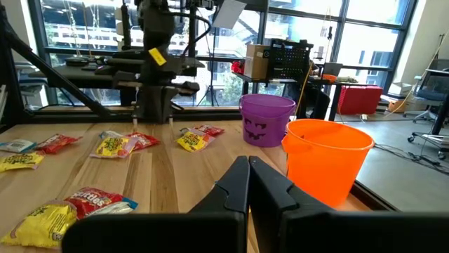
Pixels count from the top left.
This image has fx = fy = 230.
Getting the orange bucket at <323, 154> to the yellow packet at <39, 231> means moving it which way on screen, right or left? Answer: Left.
Starting at the orange bucket at <323, 154> in the picture, would you move down or up to reach the yellow packet at <39, 231>? Answer: Down.
